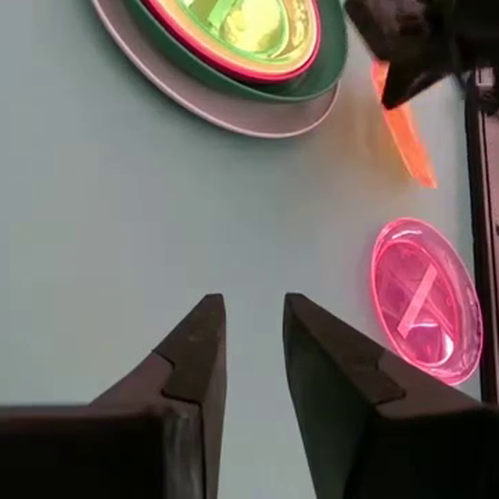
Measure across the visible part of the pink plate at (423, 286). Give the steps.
True size ≈ 15.8 cm
Edges: (388, 226), (464, 378)
Size in the image = √((464 - 388)² + (378 - 226)²) = 170 px
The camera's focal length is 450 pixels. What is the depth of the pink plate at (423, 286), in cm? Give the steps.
Distance from the camera = focal length · true size / size in the image = 450 · 15.8 / 170 = 41.8 cm
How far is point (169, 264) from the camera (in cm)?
29.5
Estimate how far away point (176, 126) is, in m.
0.34
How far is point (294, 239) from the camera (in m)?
0.36
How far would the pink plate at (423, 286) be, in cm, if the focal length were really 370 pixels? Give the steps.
Distance from the camera = focal length · true size / size in the image = 370 · 15.8 / 170 = 34.4 cm
